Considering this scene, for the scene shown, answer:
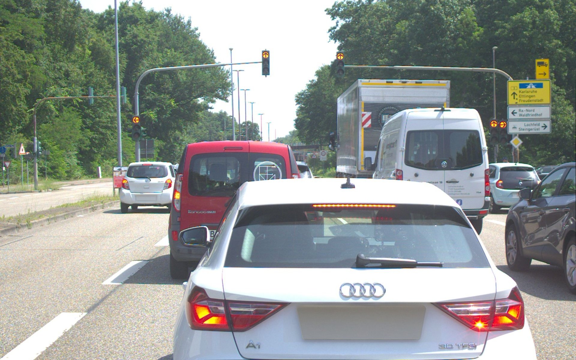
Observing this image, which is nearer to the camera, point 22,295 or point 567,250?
point 22,295

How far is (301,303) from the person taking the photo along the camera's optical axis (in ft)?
14.6

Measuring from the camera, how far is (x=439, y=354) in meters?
4.48

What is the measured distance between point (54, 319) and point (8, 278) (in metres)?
3.62

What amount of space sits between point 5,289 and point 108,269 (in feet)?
8.15

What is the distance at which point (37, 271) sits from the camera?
1414 centimetres

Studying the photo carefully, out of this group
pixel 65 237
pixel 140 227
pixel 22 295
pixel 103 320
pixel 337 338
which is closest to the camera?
pixel 337 338

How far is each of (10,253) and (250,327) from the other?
43.7 ft

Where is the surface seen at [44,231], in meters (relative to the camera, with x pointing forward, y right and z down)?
(21.81, -5.12, 1.17)

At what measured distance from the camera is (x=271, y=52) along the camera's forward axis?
1860 inches

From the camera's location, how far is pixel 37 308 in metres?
10.6

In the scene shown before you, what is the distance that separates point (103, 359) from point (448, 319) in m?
4.14

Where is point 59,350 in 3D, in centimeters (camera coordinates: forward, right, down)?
(827, -182, 139)

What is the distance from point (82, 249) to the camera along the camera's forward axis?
58.3ft

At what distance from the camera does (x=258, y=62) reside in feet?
156

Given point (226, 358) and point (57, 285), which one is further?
point (57, 285)

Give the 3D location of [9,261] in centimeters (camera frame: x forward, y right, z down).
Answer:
(1545, -416, 128)

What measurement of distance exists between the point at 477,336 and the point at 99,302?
7225mm

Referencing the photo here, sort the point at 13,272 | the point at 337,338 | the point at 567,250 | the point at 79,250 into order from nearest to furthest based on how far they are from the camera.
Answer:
the point at 337,338, the point at 567,250, the point at 13,272, the point at 79,250

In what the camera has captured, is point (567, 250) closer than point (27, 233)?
Yes

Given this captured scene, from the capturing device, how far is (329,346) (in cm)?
448

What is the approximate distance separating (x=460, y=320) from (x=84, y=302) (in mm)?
7135

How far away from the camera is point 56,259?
52.3ft
